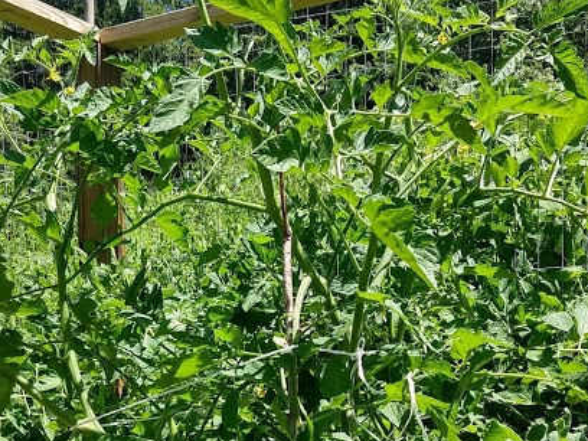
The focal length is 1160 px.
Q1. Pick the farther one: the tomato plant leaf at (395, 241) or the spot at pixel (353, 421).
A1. spot at pixel (353, 421)

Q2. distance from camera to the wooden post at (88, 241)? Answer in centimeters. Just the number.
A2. 240

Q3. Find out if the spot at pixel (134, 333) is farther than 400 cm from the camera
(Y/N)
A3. N.

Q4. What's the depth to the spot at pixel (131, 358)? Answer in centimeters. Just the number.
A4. 169

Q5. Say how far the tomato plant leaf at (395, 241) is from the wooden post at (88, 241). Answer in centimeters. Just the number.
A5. 124

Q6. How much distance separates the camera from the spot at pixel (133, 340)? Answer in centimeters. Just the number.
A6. 174

